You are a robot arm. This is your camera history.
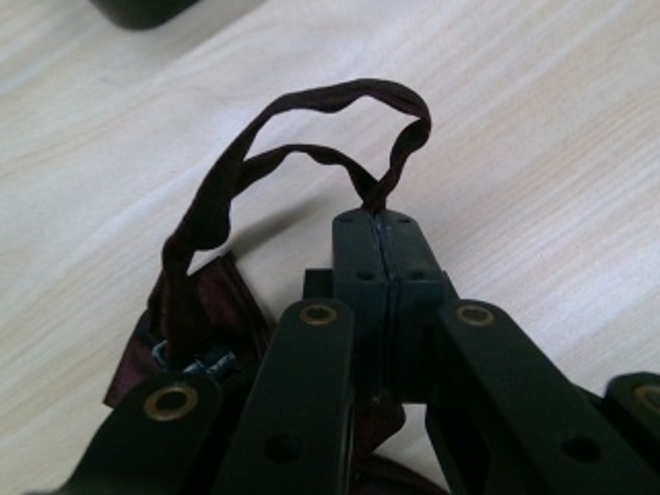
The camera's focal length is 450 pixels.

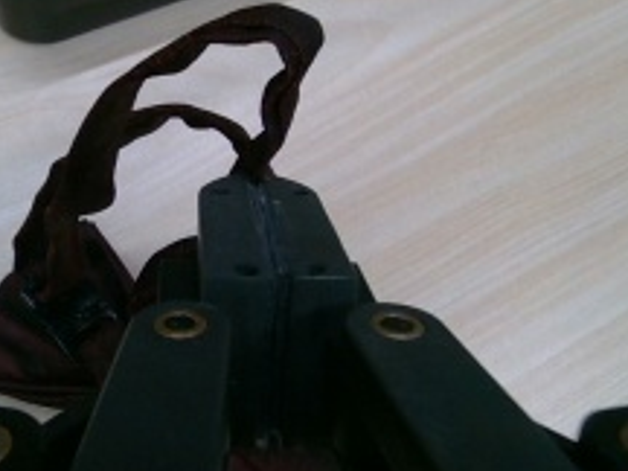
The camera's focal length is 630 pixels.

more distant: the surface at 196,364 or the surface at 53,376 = the surface at 53,376
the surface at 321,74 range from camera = 23.2 cm
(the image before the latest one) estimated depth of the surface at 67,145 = 15.9 cm
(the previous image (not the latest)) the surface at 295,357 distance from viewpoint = 6.6 cm
